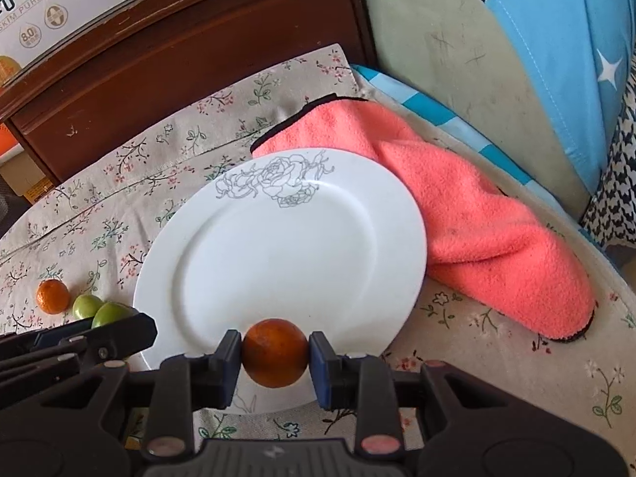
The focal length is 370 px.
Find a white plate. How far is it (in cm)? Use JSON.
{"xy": [311, 237], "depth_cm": 24.2}
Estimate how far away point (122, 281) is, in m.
0.293
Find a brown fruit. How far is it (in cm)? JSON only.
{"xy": [273, 345], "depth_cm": 13.0}
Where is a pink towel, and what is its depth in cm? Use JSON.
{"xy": [488, 248], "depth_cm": 17.3}
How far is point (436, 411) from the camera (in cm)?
6.9
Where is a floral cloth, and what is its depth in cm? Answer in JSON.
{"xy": [88, 235], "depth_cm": 35.8}
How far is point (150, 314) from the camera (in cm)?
24.4
